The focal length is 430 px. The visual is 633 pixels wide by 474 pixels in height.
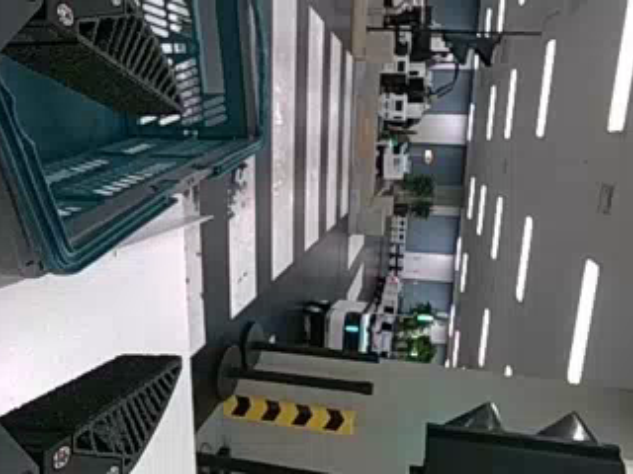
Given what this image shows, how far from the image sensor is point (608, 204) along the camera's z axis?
3.515 metres

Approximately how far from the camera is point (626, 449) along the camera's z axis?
7.078ft

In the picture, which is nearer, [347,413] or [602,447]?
[602,447]

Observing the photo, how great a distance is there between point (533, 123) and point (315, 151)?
373.0 cm

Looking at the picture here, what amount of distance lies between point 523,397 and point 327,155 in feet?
10.515

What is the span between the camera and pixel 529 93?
6468 mm

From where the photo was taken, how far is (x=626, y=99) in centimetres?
332.2

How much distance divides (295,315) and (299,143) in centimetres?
160.0

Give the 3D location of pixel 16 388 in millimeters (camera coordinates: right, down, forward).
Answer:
(-254, 129, 379)

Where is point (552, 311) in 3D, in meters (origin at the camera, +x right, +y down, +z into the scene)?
(2.662, 0.837, 4.659)

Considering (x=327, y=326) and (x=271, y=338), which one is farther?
(x=327, y=326)

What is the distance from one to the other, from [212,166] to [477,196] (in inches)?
425.44

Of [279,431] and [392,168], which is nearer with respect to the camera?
[279,431]

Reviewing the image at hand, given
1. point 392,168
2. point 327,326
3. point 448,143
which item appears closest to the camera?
point 327,326

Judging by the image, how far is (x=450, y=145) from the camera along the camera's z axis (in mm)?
11232

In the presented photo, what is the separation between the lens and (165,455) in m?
0.611

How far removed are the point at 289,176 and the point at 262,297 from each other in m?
1.050

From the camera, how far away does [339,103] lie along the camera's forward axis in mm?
5237

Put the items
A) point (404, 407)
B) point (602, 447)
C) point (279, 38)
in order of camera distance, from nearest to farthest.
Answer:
point (602, 447) < point (404, 407) < point (279, 38)

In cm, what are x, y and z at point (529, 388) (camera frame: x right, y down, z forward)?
(141.3, 100.8, 275.9)

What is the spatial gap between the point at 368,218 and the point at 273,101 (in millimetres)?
3945

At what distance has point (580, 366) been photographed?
12.408 ft

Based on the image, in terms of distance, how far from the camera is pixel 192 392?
7.358ft
